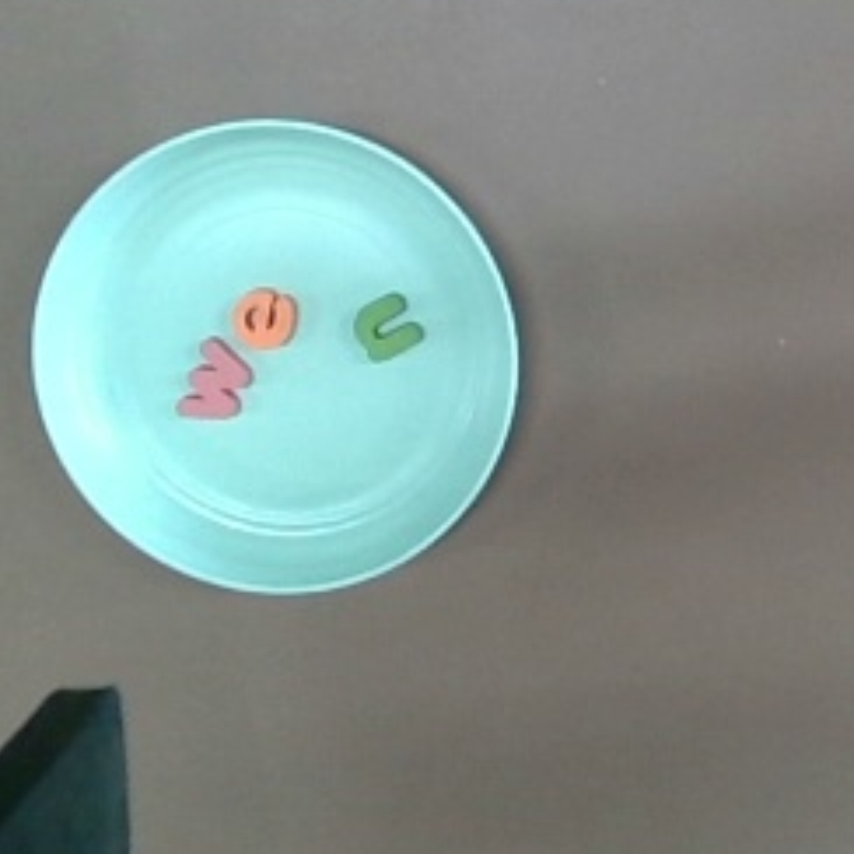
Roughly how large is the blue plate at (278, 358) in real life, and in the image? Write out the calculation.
Physical size ≈ 19.9 cm
Edge pixels: (33, 358), (516, 358)
Size in pixels = 516 - 33 = 483 px
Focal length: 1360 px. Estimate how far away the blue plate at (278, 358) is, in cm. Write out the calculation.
Distance = focal length × physical size / size in pixels = 1360 × 19.9 / 483 = 56.0 cm
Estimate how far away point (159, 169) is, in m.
0.552
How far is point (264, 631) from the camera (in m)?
0.596
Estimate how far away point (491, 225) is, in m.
0.572
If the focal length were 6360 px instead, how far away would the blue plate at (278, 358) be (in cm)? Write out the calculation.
Distance = focal length × physical size / size in pixels = 6360 × 19.9 / 483 = 262.0 cm
